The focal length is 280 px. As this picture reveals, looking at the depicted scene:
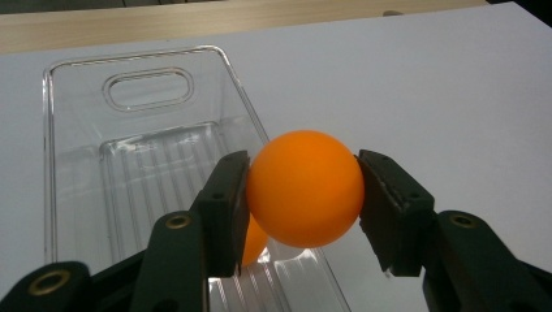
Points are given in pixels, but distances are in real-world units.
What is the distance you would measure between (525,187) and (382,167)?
272 millimetres

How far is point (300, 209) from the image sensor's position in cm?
7.3

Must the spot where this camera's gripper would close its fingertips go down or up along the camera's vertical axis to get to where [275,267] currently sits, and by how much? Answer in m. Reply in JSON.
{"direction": "down", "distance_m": 0.065}

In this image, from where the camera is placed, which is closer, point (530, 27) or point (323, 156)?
point (323, 156)

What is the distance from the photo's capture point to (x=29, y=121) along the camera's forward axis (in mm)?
211

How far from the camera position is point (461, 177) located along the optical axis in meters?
0.26

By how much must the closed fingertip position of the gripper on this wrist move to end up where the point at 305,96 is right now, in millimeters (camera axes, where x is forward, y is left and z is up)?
(165, -19, 66)

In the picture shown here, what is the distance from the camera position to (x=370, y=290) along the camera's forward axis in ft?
0.62

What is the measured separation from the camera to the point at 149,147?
216mm

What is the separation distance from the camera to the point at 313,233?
0.08 meters

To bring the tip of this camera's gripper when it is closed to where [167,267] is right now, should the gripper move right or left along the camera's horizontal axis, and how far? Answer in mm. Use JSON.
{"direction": "left", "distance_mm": 31}

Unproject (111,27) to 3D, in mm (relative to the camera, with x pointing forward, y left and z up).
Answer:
(312, 184, 143)

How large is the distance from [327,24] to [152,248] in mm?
361

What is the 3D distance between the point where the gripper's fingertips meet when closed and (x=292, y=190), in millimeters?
42

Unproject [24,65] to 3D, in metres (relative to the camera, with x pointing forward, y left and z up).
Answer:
(0.236, 0.212, 0.077)

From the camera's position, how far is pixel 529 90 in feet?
1.17

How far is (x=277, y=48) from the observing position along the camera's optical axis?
1.017 feet

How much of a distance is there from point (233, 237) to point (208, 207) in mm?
11

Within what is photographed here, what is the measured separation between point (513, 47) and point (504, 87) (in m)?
0.12

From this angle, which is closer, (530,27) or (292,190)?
(292,190)

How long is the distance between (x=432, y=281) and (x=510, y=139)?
1.042 feet

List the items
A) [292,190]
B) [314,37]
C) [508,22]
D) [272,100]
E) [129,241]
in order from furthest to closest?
1. [508,22]
2. [314,37]
3. [272,100]
4. [129,241]
5. [292,190]

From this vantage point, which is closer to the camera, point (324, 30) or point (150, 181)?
point (150, 181)

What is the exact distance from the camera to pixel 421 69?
34.0 cm

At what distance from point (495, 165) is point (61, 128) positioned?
36.7 centimetres

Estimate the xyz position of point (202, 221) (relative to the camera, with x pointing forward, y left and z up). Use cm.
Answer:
(7.1, 1.9, -1.6)

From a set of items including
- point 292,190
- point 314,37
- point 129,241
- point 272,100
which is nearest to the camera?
point 292,190
